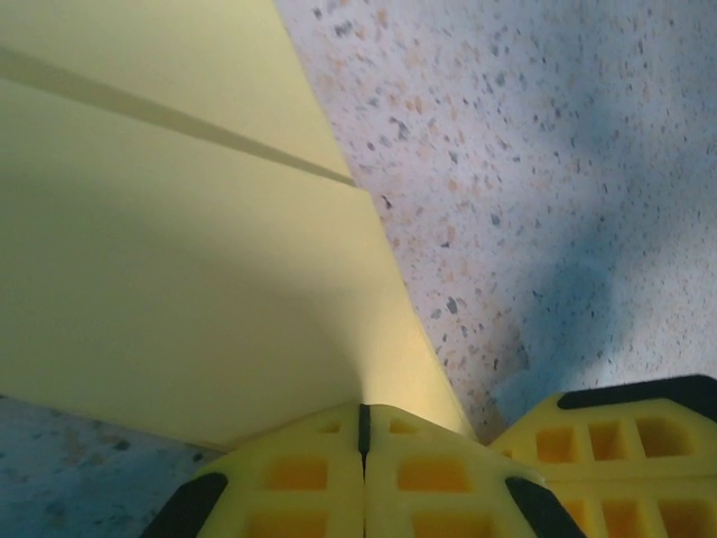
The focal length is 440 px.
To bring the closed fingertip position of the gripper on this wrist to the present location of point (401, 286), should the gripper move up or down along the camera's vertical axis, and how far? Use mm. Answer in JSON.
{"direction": "up", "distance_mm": 30}

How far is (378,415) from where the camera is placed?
0.273ft

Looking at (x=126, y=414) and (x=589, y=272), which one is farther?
(x=589, y=272)

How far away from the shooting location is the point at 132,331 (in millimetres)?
64

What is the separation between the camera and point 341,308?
0.087 m

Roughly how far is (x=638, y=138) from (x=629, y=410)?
10.8 centimetres

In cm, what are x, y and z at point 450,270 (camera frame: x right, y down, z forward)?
(2.3, 0.1, 10.8)

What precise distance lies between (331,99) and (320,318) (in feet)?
0.135

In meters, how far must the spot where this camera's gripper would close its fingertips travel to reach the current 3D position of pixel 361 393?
0.007

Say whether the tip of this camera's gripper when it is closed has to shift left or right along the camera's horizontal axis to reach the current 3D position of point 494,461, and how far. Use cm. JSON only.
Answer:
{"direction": "right", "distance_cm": 2.0}

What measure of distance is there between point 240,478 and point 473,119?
90 mm

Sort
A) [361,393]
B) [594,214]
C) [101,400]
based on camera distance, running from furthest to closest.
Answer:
[594,214]
[361,393]
[101,400]

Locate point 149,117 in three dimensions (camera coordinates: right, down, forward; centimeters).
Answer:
(-3.0, -2.2, 6.2)

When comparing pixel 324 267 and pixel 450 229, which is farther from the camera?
pixel 450 229

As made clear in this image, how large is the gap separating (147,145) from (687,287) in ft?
0.866

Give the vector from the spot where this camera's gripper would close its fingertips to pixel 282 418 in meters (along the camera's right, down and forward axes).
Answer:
(-0.016, -0.006, -0.010)

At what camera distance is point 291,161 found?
0.252ft

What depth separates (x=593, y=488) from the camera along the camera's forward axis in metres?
0.099

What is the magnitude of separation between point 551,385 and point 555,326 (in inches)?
0.85

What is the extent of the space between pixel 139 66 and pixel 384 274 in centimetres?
5.8

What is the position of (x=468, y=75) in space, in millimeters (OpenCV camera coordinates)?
(26, -45, 101)

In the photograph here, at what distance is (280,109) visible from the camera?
7.4 cm

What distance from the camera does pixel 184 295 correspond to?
0.067 metres

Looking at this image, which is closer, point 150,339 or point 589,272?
point 150,339

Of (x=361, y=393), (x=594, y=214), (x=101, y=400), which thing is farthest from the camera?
(x=594, y=214)

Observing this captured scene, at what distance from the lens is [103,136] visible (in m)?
0.059

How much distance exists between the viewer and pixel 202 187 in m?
0.068
